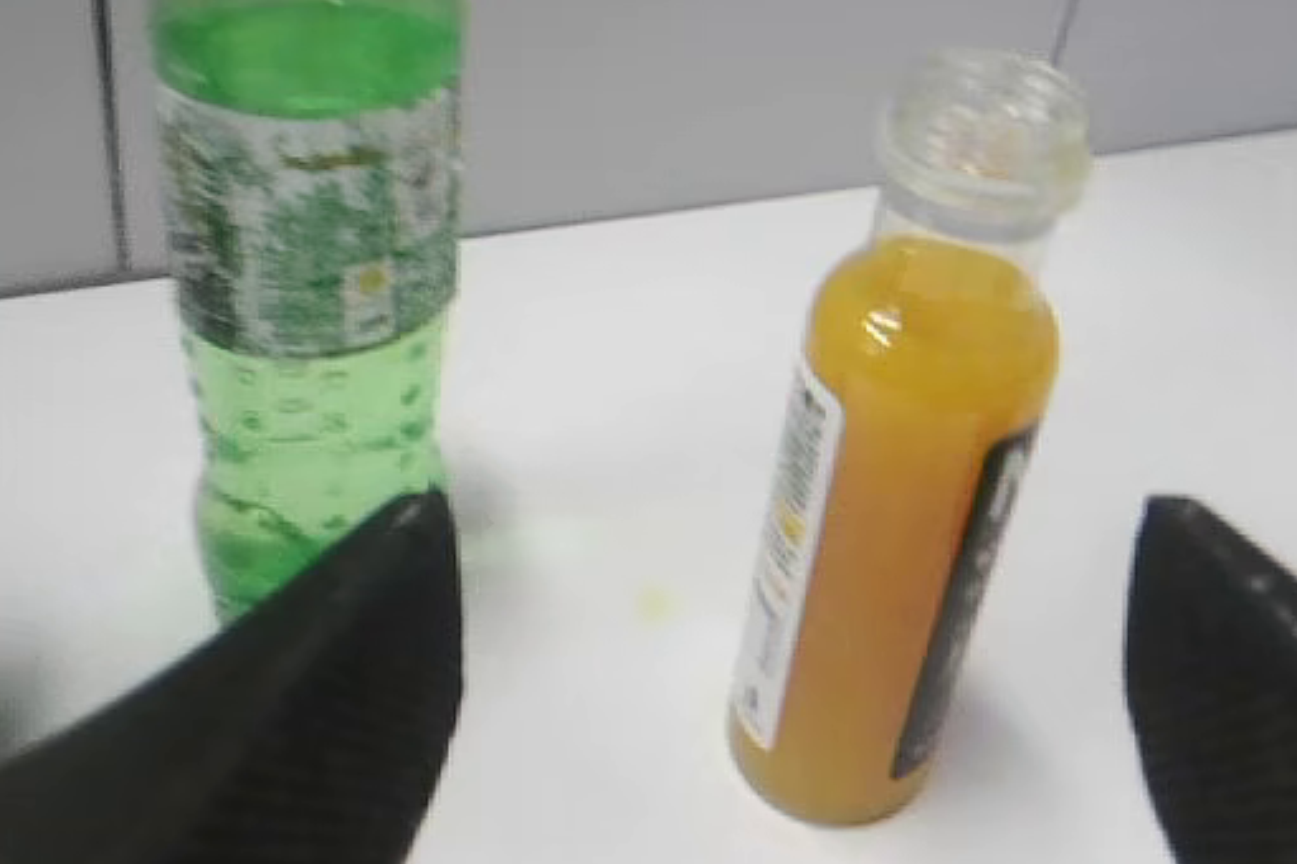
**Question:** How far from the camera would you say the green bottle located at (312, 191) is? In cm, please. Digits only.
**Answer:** 25.6

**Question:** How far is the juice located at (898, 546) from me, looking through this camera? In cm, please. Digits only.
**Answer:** 25.0

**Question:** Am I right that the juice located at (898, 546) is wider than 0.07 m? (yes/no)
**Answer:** No.

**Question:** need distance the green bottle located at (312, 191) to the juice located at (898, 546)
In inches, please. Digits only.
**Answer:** 5.5

